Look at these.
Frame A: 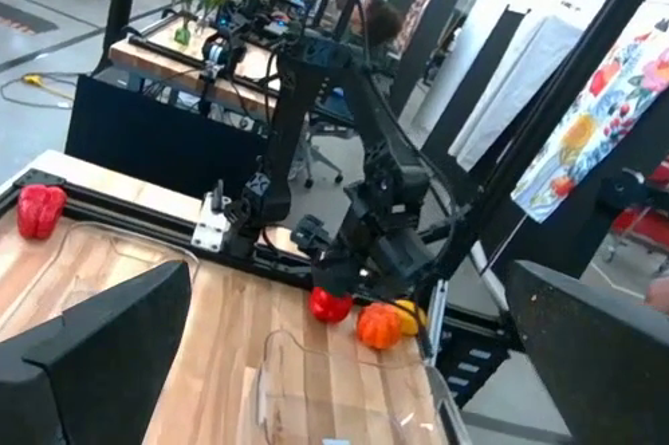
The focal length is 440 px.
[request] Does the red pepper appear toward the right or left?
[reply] left
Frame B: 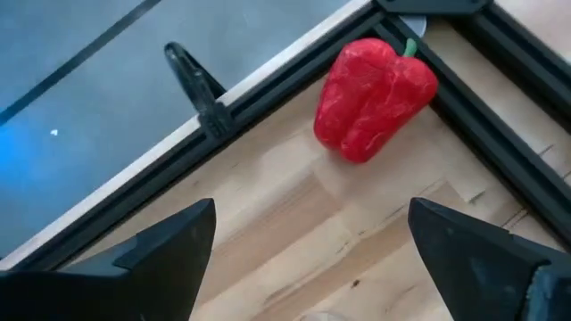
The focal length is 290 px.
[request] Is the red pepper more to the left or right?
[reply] right
